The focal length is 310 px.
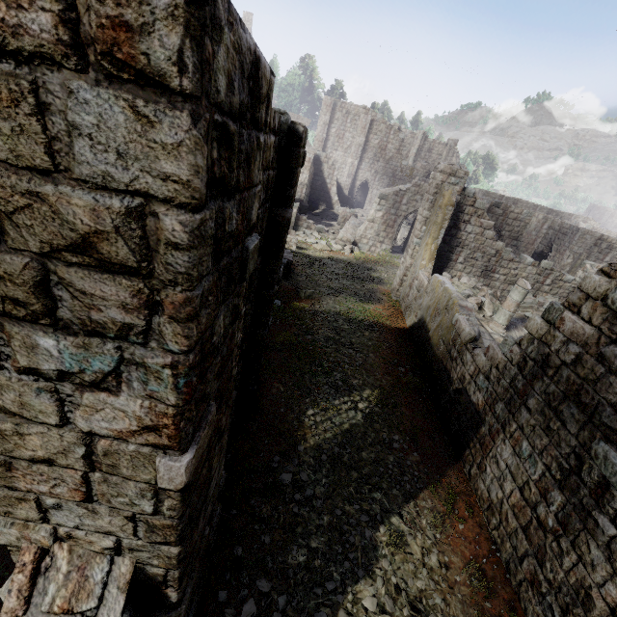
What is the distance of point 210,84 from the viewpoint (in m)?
1.03

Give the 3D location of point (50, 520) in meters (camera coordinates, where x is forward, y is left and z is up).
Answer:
(2.08, 1.74, -1.43)

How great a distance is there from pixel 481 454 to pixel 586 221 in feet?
173

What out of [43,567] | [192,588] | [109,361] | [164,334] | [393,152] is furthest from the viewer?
[393,152]

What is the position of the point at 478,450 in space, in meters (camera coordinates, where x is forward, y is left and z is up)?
(7.54, -4.16, -3.48)

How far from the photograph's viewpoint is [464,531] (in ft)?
21.1

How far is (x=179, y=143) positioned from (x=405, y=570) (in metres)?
7.28

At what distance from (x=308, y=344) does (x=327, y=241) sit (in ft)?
51.0

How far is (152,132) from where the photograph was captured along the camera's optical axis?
1.01 m

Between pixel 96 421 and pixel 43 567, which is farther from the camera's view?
pixel 43 567

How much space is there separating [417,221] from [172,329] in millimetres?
17401

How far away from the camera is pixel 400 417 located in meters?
9.11

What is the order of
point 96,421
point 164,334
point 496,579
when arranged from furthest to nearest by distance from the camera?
point 496,579 → point 96,421 → point 164,334

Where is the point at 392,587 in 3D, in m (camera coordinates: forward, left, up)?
(5.28, -1.44, -4.77)

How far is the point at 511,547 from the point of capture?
5949 mm

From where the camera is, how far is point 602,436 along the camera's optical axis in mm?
4820

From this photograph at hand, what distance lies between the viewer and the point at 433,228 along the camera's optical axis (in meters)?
15.2

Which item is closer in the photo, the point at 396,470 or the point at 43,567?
the point at 43,567

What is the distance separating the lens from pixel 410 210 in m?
24.5

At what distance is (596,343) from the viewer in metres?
5.31

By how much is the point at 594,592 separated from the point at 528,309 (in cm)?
1377

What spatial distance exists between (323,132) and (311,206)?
12.3 meters

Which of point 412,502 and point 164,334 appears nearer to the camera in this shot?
point 164,334
